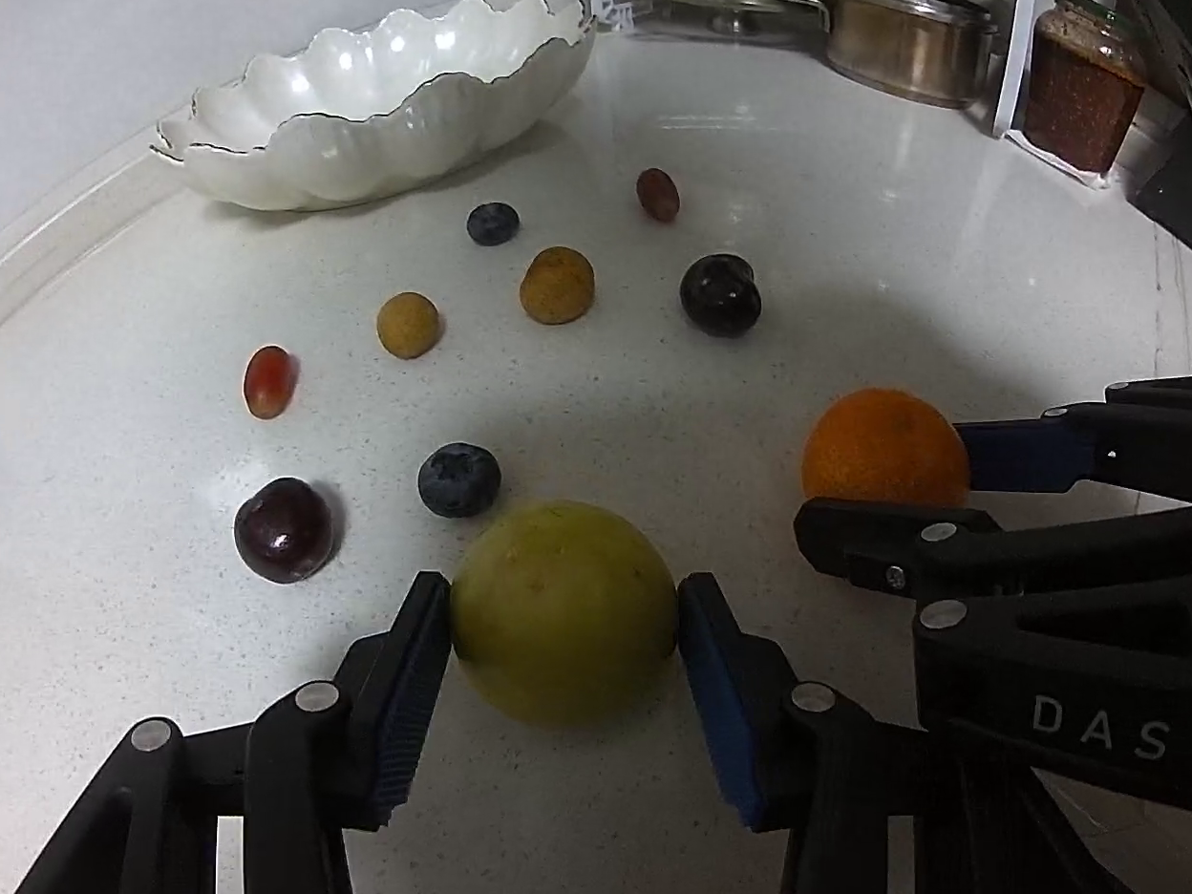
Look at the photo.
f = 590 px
Prompt: Can you confirm whether the yellow-green fruit @ (562, 591) is wider than 7 cm? (Y/N)
Response: N

Prompt: Considering only the vertical axis of the image, is the white scalloped bowl @ (439, 113) down or up from the yellow-green fruit @ (562, 591)?
Response: up

Prompt: Would carrying the yellow-green fruit @ (562, 591) to the white scalloped bowl @ (439, 113) move it farther from the camera or closer to the camera?
Response: farther

